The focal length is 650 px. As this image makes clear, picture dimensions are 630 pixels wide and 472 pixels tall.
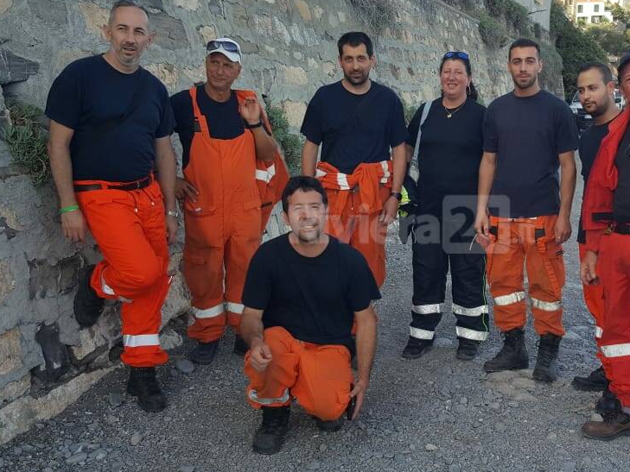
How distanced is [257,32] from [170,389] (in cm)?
331

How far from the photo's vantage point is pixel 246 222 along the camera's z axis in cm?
403

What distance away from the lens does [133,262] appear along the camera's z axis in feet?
11.0

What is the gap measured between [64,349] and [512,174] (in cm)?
260

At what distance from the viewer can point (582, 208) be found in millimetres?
3272

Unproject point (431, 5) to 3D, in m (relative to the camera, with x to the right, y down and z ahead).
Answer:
(2.11, -4.17, 11.53)

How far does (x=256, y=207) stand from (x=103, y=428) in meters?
1.46

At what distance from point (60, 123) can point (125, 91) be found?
13.5 inches

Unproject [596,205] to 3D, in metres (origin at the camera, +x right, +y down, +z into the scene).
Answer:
(1.41, -0.15, 3.11)

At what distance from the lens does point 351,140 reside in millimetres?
4048

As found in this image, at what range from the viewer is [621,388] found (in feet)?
10.1

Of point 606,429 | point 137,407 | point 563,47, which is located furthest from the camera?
point 563,47

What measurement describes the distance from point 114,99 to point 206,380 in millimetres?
1652

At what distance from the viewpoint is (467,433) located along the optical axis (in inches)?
128

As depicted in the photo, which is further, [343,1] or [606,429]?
[343,1]

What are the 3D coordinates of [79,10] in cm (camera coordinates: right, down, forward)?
(-130, -126, 388)

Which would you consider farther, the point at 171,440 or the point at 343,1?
the point at 343,1

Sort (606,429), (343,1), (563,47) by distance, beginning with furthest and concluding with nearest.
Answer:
1. (563,47)
2. (343,1)
3. (606,429)

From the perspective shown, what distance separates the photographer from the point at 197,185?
13.0 ft

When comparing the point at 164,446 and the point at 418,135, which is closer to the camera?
the point at 164,446

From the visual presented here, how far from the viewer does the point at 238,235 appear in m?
4.02

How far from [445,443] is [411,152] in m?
1.93

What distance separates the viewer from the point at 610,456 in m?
2.94
